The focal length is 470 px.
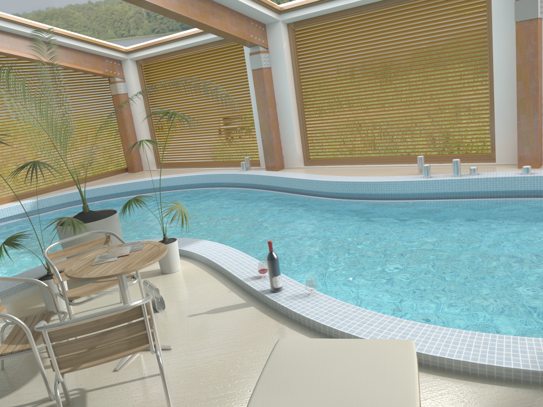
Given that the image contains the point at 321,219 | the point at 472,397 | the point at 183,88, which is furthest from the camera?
the point at 183,88

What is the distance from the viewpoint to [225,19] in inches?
347

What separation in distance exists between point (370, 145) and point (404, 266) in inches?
496

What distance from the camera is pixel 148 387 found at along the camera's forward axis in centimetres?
298

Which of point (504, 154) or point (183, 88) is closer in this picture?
point (504, 154)

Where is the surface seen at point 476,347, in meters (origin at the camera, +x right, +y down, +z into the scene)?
(1.21, 0.85, 2.78)

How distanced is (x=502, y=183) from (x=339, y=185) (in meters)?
2.50

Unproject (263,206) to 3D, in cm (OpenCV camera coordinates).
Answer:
(-14, 6, 834)

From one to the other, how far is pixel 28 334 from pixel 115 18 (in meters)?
16.6

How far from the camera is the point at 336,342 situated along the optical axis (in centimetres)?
238

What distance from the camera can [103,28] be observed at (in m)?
17.1

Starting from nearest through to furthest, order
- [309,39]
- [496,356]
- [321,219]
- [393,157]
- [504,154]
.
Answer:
[496,356] → [321,219] → [504,154] → [393,157] → [309,39]

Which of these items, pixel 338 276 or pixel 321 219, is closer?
pixel 338 276

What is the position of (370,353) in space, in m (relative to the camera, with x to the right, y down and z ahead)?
(0.47, 0.71, 2.22)

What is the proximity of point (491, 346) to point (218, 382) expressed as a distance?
1653mm

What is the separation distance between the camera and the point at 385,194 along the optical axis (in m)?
7.65

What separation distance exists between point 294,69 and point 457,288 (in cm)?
678

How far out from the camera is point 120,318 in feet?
8.29

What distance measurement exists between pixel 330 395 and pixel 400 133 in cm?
1567

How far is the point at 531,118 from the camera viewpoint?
7098mm

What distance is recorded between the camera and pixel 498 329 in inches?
139

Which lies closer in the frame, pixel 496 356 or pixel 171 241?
pixel 496 356

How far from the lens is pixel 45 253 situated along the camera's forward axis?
3.77m
